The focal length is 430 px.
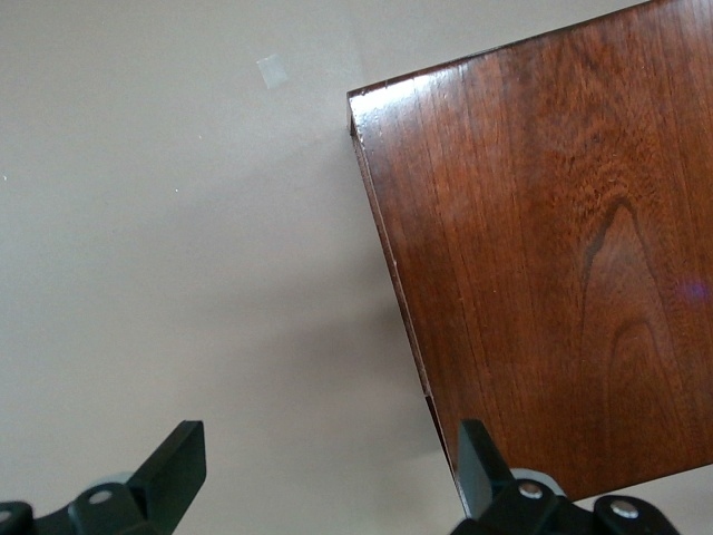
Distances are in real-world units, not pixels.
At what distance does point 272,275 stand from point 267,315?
4.9cm

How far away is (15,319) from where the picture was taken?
50.1cm

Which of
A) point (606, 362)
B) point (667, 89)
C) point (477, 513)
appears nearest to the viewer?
point (477, 513)

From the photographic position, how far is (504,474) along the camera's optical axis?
115 mm

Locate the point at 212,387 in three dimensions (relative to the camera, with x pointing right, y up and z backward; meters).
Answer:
(-0.182, -0.141, -0.529)

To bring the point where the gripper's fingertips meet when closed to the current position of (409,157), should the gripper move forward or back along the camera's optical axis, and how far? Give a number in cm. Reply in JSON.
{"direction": "forward", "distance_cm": 11.2}

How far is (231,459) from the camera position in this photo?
0.552m

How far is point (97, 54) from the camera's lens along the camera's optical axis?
0.443 meters

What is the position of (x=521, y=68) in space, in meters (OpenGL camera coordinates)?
(0.101, 0.127, -0.267)

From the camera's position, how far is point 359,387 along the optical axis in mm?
536

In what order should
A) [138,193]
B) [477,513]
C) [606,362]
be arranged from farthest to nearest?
1. [138,193]
2. [606,362]
3. [477,513]

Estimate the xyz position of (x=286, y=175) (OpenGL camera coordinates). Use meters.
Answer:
(-0.081, 0.107, -0.478)

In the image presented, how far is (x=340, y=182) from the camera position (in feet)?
1.579

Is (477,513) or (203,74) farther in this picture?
(203,74)

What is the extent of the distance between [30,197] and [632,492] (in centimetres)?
83.9

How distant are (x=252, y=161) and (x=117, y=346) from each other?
10.80 inches

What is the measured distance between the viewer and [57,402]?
525 mm

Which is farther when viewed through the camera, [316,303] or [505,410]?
[316,303]

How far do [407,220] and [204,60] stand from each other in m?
0.315

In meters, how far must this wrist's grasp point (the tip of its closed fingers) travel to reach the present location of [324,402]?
0.390

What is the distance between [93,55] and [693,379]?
621mm

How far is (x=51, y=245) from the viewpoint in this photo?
19.05 inches

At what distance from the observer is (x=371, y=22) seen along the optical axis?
0.448 m

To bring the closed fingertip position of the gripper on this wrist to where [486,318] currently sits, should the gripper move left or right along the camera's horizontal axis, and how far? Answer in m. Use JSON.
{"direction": "right", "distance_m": 0.099}

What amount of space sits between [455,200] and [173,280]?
1.169 feet

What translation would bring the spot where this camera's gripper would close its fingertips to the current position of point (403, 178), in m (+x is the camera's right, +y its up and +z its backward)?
(0.039, 0.123, -0.115)

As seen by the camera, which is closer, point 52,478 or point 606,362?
point 606,362
